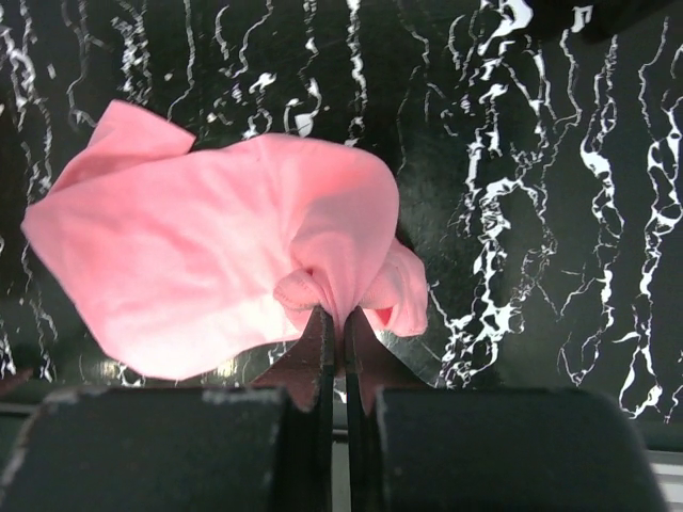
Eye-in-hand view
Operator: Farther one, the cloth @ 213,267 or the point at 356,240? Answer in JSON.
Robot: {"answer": "cloth @ 213,267"}
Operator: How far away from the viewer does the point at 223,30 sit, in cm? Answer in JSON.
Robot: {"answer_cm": 33.9}
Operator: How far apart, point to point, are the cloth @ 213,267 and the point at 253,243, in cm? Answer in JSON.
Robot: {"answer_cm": 4.0}
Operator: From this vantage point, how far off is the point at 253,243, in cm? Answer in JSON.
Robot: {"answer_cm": 35.1}
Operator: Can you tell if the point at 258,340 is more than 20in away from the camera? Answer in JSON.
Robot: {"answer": false}
